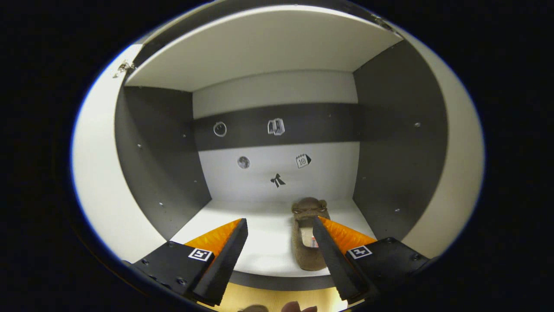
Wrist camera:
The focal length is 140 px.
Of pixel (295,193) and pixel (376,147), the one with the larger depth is pixel (295,193).
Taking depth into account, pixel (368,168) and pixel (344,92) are 24.2 centimetres apart.
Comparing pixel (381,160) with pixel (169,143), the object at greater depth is pixel (169,143).
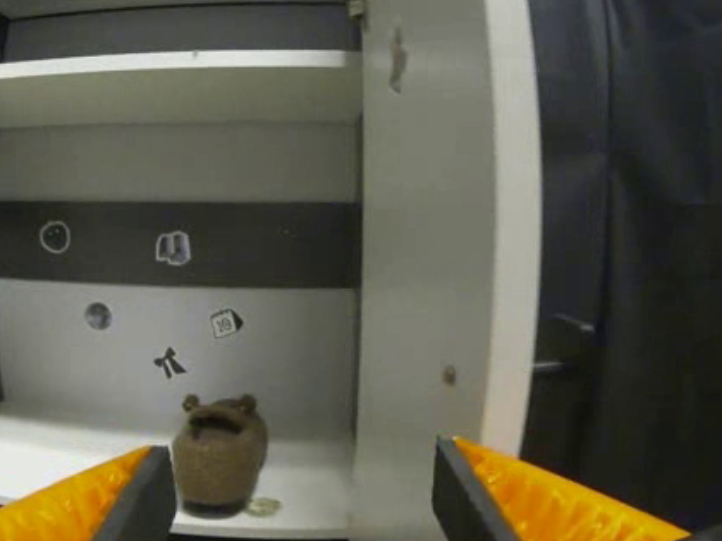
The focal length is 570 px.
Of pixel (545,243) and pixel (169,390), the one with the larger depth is pixel (545,243).
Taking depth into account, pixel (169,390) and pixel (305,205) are 33.7 centimetres apart.
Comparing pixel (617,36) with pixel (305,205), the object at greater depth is pixel (617,36).
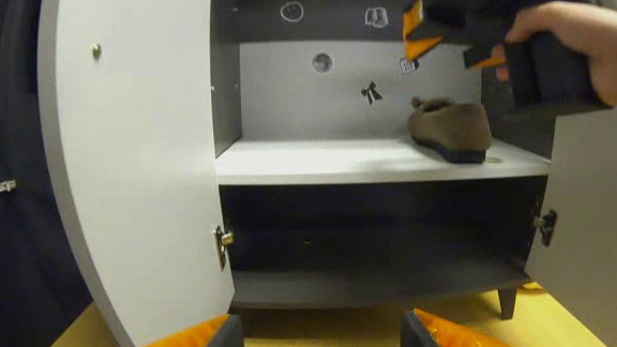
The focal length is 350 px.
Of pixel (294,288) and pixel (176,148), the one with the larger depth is pixel (294,288).
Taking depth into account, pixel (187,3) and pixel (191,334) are 33.5 centimetres apart.
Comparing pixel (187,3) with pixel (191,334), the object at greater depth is pixel (187,3).
